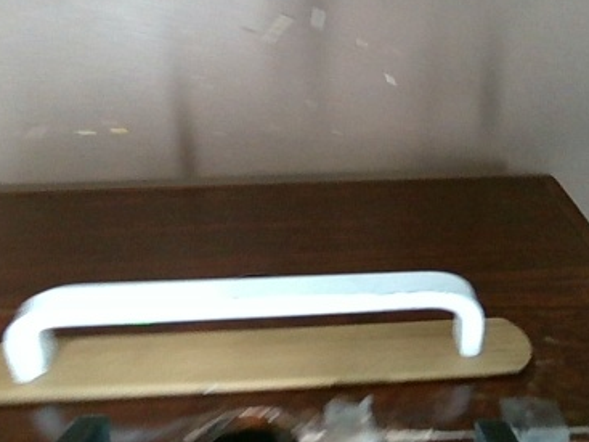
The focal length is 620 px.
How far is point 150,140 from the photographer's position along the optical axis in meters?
0.35

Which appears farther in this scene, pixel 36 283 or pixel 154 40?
pixel 154 40

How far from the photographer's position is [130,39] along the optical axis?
1.049ft

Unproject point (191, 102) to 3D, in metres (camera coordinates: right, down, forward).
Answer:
(-0.055, -0.064, 0.339)

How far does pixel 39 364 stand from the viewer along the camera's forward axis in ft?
0.73

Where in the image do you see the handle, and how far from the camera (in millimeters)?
(244,307), 211 millimeters

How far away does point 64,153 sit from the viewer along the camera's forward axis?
0.35 meters

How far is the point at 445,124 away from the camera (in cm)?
34.8

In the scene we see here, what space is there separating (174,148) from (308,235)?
0.326 feet

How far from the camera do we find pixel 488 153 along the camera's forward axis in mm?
358

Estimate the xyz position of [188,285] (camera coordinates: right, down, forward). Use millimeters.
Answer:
(-37, 22, 219)

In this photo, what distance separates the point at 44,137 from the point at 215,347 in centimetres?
18.2

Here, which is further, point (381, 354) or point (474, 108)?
point (474, 108)

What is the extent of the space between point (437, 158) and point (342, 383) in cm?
18.2

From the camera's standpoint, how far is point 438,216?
1.061 feet

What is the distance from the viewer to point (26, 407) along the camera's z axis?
219mm

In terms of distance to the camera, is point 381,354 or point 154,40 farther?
point 154,40
